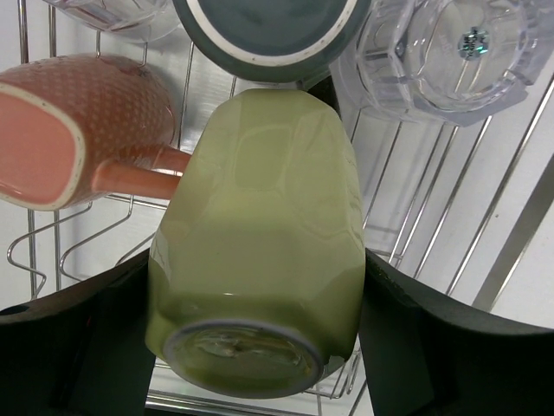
<question>Suppose the pale yellow-green cup at [260, 234] was accidentally set down in the orange mug at [78, 130]'s spot. To return it, should it go left or right in this view?</question>
<answer>right</answer>
<question>Ranking the objects by how close they appear to the image's bottom edge, closest first, does the pale yellow-green cup at [260, 234] rank above the orange mug at [78, 130]?</question>
<answer>yes</answer>
<question>If a push sent the orange mug at [78, 130] sliding toward the pale yellow-green cup at [260, 234], which direction would it head from the camera's viewpoint, left or right?</question>
<answer>right</answer>
